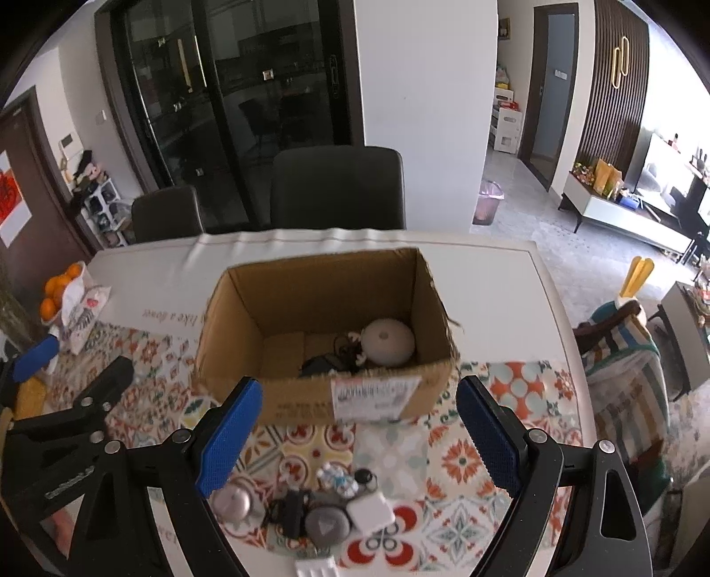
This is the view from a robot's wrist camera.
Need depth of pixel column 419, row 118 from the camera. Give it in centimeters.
Roughly 101 cm from the viewpoint.
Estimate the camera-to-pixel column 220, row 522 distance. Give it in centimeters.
About 23 cm from the camera.
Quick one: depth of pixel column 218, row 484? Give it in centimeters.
About 6 cm.
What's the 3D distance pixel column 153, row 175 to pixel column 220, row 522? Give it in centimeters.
I get 209 cm.
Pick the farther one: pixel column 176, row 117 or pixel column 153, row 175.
Pixel column 153, row 175, I'd say.
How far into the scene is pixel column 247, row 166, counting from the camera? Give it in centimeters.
Estimated at 138 cm.
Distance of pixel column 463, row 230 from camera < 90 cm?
No.
